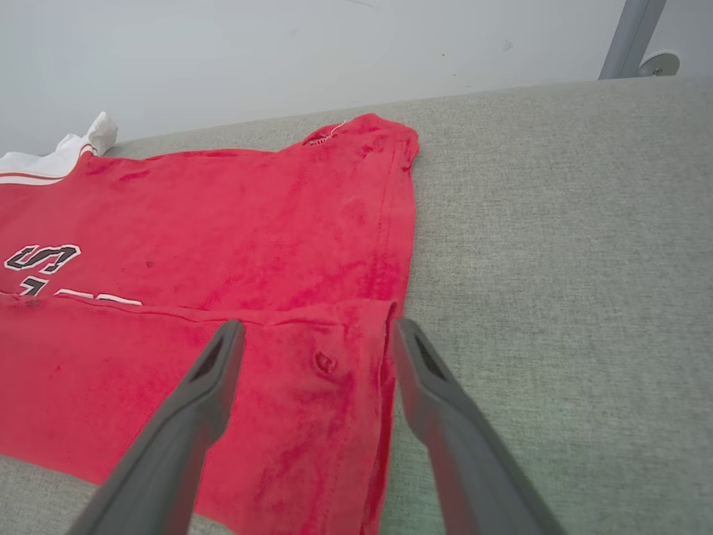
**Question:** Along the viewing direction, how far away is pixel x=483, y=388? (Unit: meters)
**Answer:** Close to 0.163m.

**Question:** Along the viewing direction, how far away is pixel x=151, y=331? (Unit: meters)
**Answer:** Close to 0.189m.

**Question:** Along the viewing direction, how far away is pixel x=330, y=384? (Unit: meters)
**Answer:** Close to 0.162m.

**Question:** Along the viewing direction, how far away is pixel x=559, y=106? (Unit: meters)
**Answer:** Close to 0.275m.

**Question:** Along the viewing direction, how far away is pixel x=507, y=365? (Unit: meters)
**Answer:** Close to 0.167m.

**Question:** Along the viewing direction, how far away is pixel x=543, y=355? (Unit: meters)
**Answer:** Close to 0.168m.

